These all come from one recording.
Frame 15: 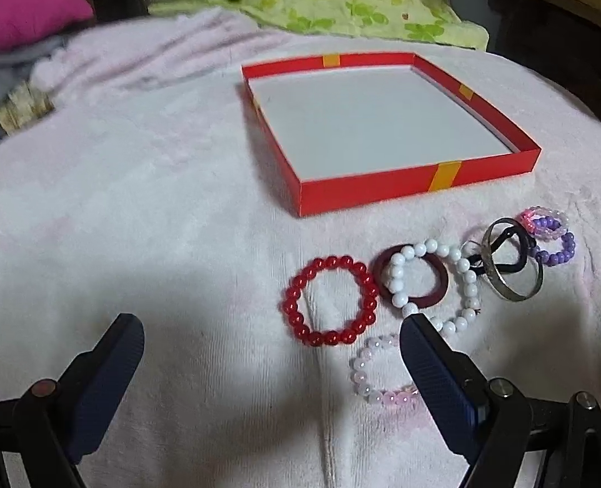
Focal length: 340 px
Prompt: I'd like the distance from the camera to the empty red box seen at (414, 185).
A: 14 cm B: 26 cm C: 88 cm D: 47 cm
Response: B

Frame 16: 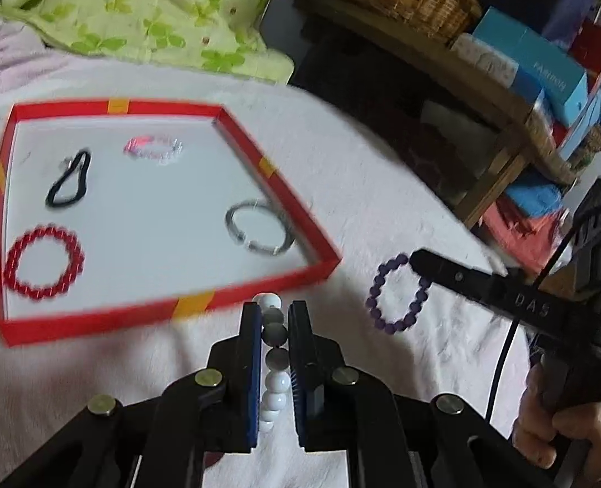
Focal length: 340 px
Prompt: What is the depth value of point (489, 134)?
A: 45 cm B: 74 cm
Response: B

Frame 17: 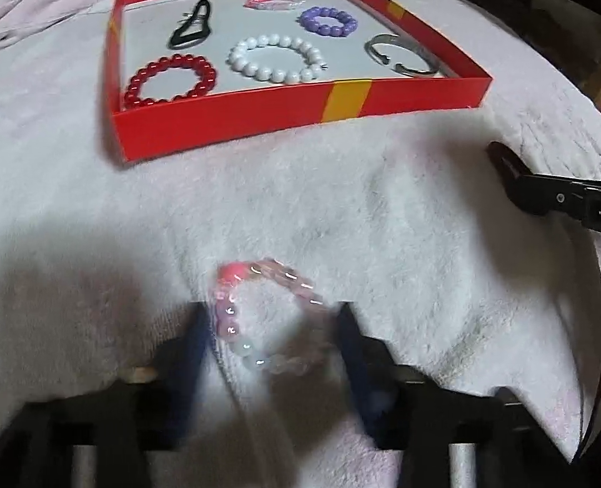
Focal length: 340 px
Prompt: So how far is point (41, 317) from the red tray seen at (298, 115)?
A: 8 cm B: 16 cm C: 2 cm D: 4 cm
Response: B

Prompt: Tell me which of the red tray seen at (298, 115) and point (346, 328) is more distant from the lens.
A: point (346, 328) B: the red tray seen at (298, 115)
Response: B

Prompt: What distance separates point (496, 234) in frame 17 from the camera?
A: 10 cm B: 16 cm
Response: B

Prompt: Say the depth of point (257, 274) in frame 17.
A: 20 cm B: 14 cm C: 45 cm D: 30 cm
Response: B

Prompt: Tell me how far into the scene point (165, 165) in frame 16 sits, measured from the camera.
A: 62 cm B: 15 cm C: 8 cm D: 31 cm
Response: D

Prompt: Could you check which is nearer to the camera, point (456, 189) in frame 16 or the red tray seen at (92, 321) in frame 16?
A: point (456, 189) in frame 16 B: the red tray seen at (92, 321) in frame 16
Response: B

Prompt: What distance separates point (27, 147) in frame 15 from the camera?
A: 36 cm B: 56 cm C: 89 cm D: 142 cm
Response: A

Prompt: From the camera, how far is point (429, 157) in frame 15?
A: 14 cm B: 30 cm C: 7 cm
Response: B

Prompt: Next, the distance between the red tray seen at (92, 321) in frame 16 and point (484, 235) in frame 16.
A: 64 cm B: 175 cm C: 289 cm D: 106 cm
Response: D

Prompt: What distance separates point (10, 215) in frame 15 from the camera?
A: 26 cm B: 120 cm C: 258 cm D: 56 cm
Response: A

